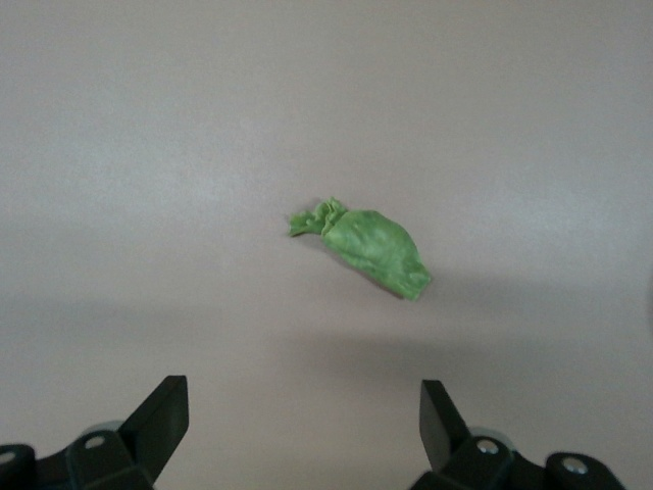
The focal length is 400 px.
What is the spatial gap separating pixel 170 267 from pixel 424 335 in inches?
9.61

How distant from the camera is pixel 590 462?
0.312 ft

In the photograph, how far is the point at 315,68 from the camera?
354 mm

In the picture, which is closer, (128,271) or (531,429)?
(128,271)

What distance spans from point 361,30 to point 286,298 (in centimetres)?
25.3

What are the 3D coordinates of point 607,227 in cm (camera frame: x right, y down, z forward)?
(26.6, -2.1, 37.5)

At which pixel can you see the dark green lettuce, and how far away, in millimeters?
(367,247), 346 millimeters

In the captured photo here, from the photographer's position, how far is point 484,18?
1.172ft

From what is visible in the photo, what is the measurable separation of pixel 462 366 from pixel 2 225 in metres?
0.442

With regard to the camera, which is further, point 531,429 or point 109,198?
point 531,429

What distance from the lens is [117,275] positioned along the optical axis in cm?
35.8

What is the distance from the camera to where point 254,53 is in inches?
13.81

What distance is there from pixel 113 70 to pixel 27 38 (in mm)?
76

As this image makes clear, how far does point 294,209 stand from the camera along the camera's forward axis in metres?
0.362

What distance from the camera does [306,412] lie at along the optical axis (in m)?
0.374

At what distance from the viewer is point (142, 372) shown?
0.364 meters

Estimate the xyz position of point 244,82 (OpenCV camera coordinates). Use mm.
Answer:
(-76, -149, 352)
